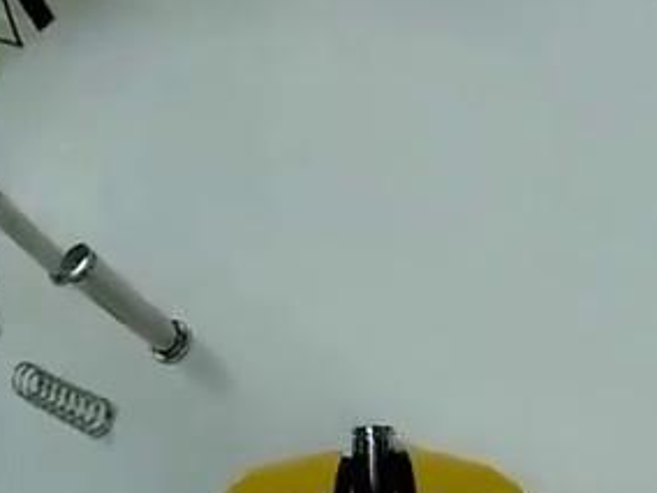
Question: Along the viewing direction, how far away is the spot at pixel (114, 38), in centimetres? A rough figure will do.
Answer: I'd estimate 37 centimetres.

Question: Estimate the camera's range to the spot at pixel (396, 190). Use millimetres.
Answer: That's 190 millimetres.

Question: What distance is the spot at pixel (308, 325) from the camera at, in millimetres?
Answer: 166 millimetres, roughly.

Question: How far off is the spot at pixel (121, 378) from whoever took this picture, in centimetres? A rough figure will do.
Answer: 17 centimetres from the camera.

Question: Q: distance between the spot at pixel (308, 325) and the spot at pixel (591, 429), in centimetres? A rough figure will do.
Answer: Approximately 10 centimetres.

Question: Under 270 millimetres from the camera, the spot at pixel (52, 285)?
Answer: yes

